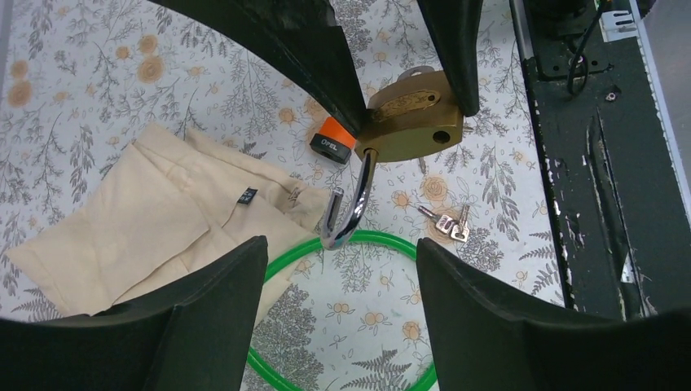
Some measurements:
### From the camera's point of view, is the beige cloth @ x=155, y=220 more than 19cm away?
Yes

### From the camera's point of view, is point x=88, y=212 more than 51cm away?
No

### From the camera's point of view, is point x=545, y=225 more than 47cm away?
No

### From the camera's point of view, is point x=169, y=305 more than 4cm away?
Yes

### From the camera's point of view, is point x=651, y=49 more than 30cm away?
Yes

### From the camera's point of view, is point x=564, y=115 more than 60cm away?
No

